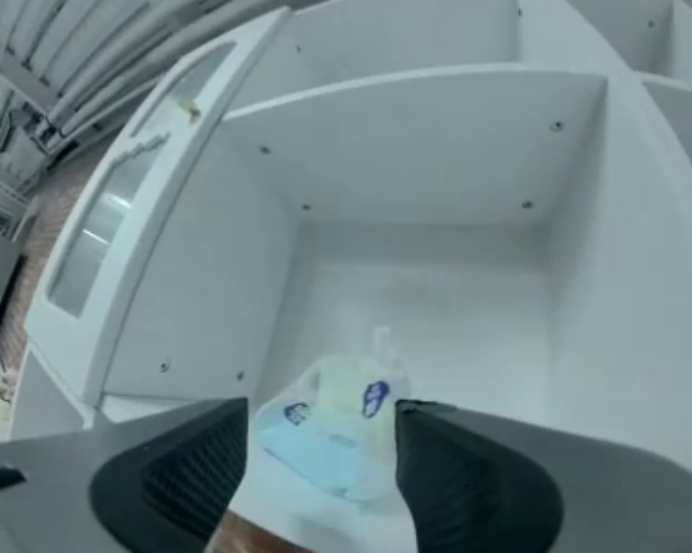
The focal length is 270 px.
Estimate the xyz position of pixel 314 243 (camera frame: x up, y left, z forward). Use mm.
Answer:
(55, 51, 453)

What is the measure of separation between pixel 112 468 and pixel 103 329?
207mm

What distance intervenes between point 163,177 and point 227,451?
258mm

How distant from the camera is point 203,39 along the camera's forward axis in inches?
34.69

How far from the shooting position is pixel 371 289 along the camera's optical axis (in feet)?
1.307

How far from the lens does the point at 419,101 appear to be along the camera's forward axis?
0.220 metres

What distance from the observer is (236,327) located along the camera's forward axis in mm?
332

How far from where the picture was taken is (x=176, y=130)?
0.266m

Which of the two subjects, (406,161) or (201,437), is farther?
(406,161)

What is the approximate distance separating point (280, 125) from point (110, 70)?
1.748 metres

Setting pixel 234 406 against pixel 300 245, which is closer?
pixel 234 406

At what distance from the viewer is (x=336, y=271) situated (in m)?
0.424

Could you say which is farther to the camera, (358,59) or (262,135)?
(358,59)

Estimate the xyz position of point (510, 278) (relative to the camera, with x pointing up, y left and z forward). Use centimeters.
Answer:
(-0.3, -22.1, 34.8)

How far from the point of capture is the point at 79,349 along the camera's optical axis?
0.572 feet

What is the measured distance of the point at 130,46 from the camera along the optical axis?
856 millimetres

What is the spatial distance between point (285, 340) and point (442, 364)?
0.225m

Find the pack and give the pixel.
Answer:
(340, 435)
